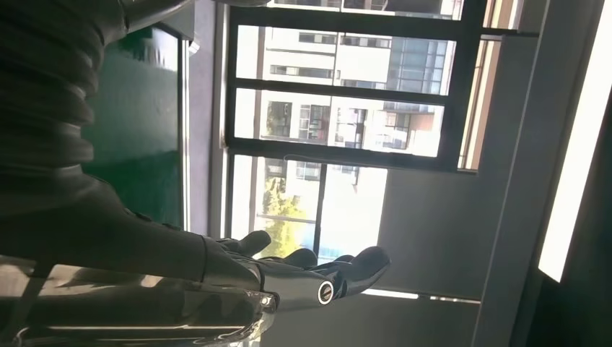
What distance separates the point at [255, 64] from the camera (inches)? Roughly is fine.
Maybe 120 in.
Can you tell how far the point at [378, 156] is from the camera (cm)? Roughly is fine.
293 cm, roughly.
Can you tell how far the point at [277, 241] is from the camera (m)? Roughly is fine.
Estimated at 3.29 m.
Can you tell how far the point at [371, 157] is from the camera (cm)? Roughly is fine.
It's roughly 294 cm from the lens.
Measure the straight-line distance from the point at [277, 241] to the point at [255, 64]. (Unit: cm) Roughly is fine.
About 180 cm apart.
